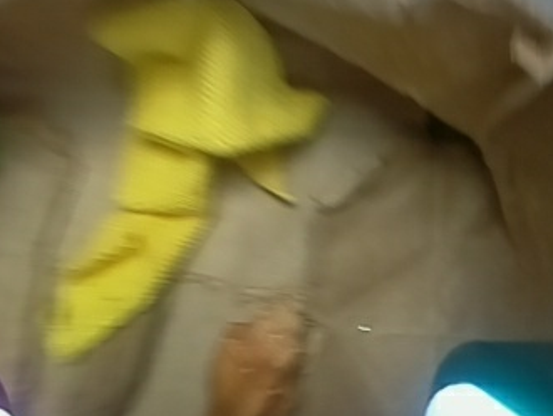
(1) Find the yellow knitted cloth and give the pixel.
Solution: column 183, row 130
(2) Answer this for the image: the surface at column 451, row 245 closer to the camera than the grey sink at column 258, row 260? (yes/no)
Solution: This photo doesn't show any grey sink.
